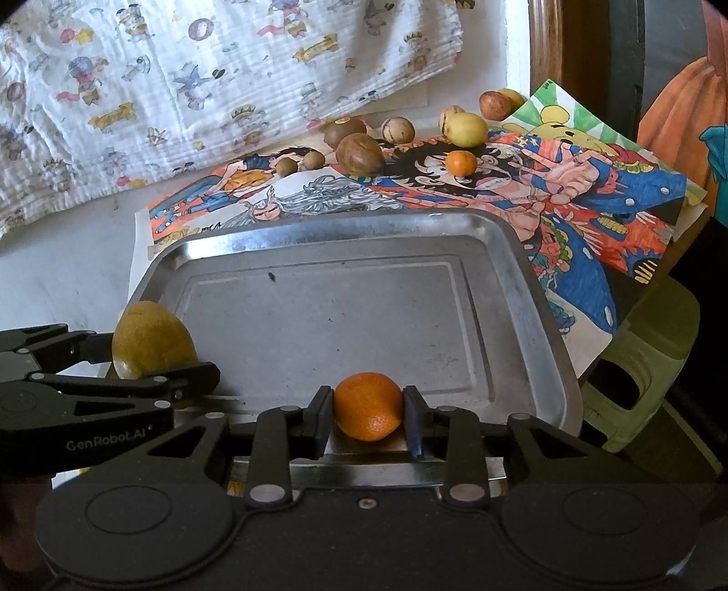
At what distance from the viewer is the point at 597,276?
0.719 ft

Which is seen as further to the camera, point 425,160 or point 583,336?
point 425,160

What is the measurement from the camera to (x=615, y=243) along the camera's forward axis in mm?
248

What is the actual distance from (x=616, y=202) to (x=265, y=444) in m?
0.385

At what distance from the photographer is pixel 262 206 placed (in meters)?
0.361

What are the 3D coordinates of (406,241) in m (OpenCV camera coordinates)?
(0.031, -0.056, 0.263)

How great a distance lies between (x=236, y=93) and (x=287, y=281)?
0.337m

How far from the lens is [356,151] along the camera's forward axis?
35.6cm

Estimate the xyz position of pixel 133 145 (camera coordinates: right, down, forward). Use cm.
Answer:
(-33.2, -24.0, 35.7)

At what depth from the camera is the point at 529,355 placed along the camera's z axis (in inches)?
7.02

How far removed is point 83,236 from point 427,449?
60.1cm

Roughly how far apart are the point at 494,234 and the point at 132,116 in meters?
0.483

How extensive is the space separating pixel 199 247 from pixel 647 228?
431mm

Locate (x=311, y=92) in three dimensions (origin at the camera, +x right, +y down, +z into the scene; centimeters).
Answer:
(-8.3, -33.1, 42.7)

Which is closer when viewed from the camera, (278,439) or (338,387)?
(278,439)

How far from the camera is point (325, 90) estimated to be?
43.5 cm

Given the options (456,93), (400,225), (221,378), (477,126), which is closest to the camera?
(221,378)

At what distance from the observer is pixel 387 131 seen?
454mm

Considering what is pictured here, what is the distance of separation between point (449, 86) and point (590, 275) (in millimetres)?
520

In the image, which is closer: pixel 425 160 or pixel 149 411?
pixel 149 411

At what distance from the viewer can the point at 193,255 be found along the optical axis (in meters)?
0.282

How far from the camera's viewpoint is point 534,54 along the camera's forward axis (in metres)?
0.470

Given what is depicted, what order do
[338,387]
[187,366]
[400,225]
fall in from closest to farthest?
[338,387] → [187,366] → [400,225]
